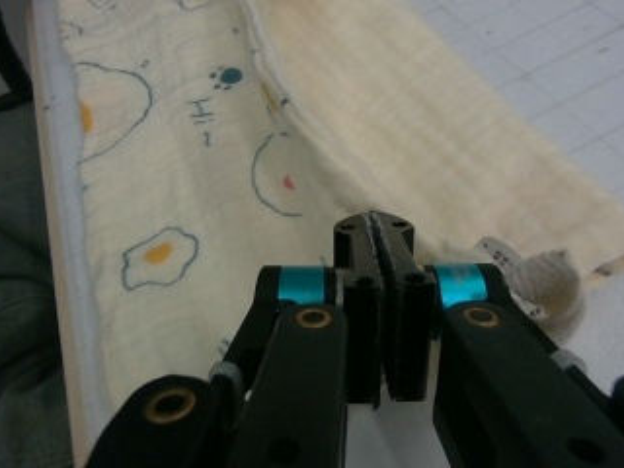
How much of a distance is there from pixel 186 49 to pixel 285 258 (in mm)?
139

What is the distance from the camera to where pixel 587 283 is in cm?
12.0

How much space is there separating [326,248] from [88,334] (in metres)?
0.087

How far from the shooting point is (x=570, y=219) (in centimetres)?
13.0

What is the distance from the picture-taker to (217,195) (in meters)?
0.166

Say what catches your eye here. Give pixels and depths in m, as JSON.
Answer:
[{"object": "cloth", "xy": [205, 176], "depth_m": 0.172}]

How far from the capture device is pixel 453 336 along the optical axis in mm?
64

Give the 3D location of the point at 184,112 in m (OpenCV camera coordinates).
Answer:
(-0.058, -0.056, 0.196)

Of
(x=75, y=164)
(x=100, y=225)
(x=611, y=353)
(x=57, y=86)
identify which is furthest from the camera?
(x=57, y=86)

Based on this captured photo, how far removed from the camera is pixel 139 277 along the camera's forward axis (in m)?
0.154

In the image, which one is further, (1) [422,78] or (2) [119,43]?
(2) [119,43]

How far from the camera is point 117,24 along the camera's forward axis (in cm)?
24.7

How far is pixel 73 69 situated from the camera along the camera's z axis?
0.233 meters

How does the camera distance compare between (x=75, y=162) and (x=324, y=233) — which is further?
(x=75, y=162)

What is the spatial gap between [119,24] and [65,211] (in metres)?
0.131

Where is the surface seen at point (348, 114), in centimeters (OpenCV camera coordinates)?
(1.5, -4.9, 17.3)

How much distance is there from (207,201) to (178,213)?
0.012m

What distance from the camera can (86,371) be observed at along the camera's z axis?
14.0 centimetres
